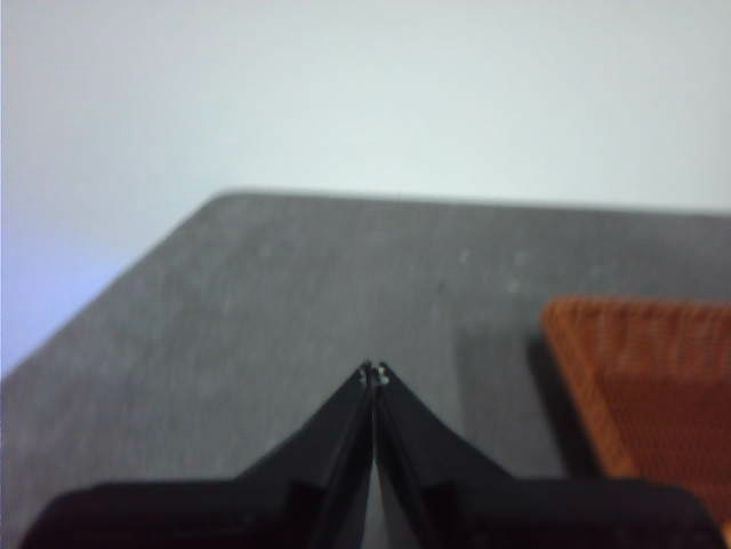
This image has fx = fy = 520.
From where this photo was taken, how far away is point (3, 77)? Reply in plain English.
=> From the look of it, point (3, 77) is 70.3 cm from the camera.
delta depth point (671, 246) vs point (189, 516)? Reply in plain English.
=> From the viewpoint, point (671, 246) is farther than point (189, 516) by approximately 58.4 cm.
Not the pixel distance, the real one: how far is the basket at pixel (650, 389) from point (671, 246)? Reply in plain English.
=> The direct distance between the basket at pixel (650, 389) and point (671, 246) works out to 31.7 cm.
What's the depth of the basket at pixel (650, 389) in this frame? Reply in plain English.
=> The depth at the basket at pixel (650, 389) is 38.9 cm.
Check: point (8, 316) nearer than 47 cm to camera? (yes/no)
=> No.
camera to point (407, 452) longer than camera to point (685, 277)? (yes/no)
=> No.
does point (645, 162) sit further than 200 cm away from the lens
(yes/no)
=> No.
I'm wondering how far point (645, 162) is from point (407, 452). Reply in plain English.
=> Measured in 3D, the distance from point (407, 452) to point (645, 162) is 78.3 cm.
